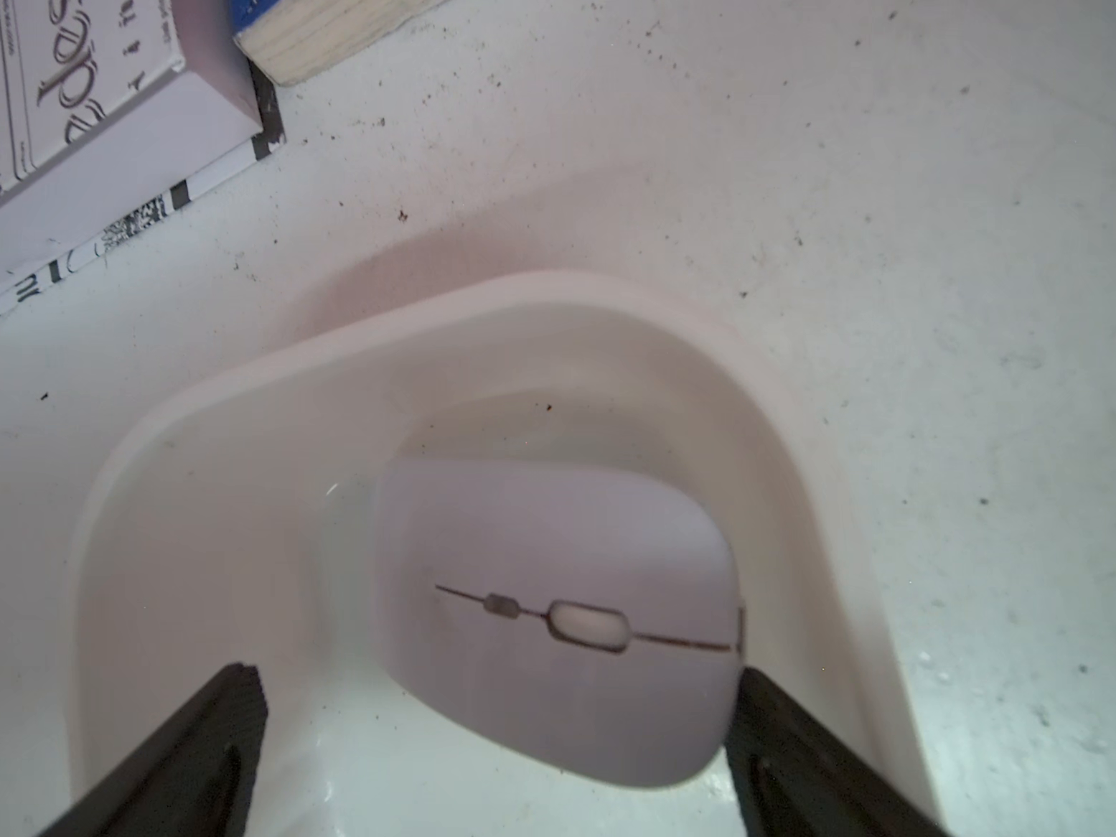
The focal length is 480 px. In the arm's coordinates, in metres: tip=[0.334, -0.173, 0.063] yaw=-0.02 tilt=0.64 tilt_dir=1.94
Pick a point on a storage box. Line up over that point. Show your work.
Storage box: pixel (202, 417)
Going straight down, the gripper lands at: (509, 693)
Error right in the picture ≈ -0.068 m
Error up in the picture ≈ 0.053 m
Picture right, in the arm's axes = (cos(yaw), sin(yaw)) = (cos(-0.02), sin(-0.02)) = (1.000, -0.020)
Picture up, in the arm's axes = (-sin(yaw), cos(yaw)) = (0.020, 1.000)
Move = error right * picture right + error up * picture up = -0.068 * (1.000, -0.020) + 0.053 * (0.020, 1.000) = (-0.067, 0.054) m
Goal = tip + move = (0.334, -0.173) + (-0.067, 0.054) = (0.267, -0.119) m
Distance to move = sqrt((-0.067)^2 + 0.054^2) = 0.086 m
Lined up already (within 0.02 m)? 0.086 >= 0.02, so no
